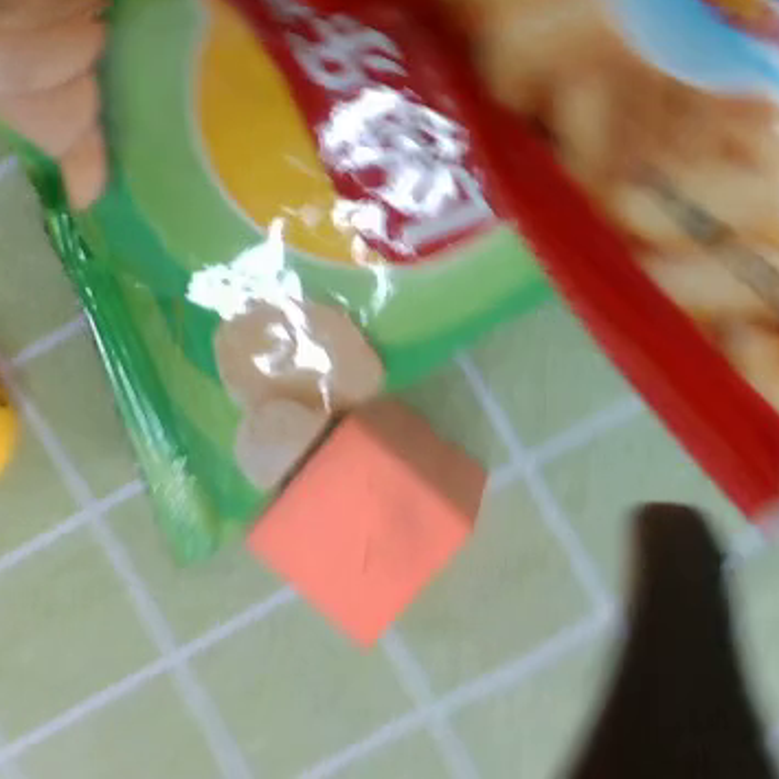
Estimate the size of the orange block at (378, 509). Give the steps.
Physical size ~ 4.5 cm
Endpoints: (305, 598), (438, 438)
Size in the image = sqrt((438 - 305)**2 + (598 - 438)**2) = 208 px
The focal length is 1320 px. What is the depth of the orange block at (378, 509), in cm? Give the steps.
Distance = focal length * physical size / size in the image = 1320 * 4.5 / 208 = 28.6 cm
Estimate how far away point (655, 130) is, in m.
0.175
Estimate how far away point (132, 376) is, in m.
0.269
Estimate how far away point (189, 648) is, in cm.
31.4
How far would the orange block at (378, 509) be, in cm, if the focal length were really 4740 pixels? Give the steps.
Distance = focal length * physical size / size in the image = 4740 * 4.5 / 208 = 102.5 cm
